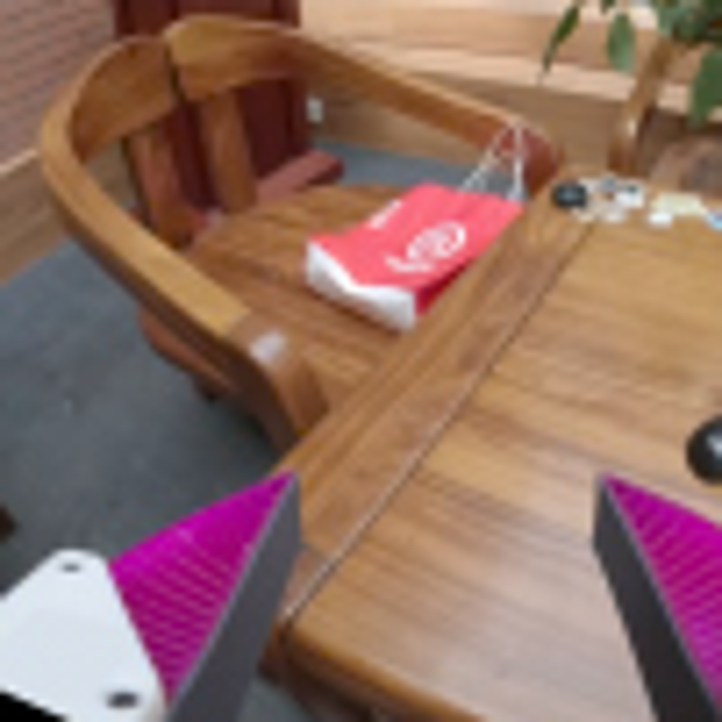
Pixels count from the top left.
The point at (411, 453) and the point at (10, 310): which of them is farther from the lens? The point at (10, 310).
If I drew a straight line from the point at (189, 232) to the point at (668, 182), how long would it be, in cm? 91.1 centimetres.
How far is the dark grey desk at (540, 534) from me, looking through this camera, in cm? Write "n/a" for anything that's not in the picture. n/a
